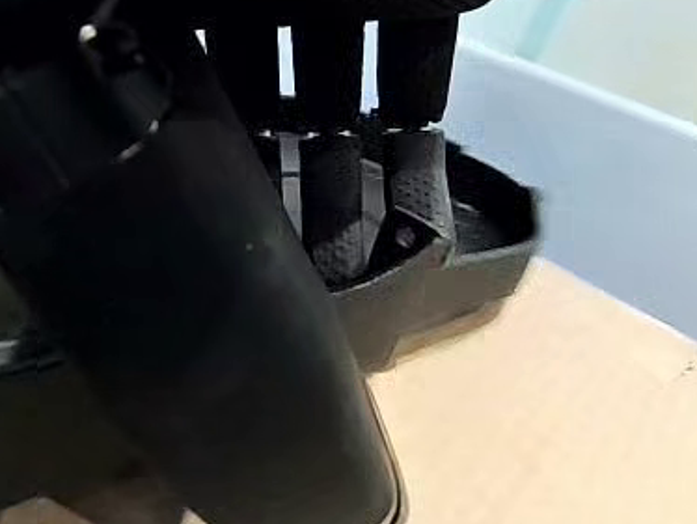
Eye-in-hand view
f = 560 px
Guess how far pixel [202, 260] is from the lens.

About 0.062 m.

Of pixel [75, 409] and pixel [533, 330], which has the smaller depth?

Pixel [75, 409].

What's the 3D distance pixel [17, 103] to pixel [392, 496]?

About 0.083 m.

So how far away from us is pixel [392, 496] in this picture?

About 0.100 m.

I'd like the distance from the camera to pixel [252, 463].

About 0.077 m.

Please estimate how far pixel [252, 463] lies from pixel [265, 435].

About 0.005 m.

distance camera pixel [17, 103]

About 0.051 m.

Estimate the camera's range to pixel [265, 435].

About 0.075 m.

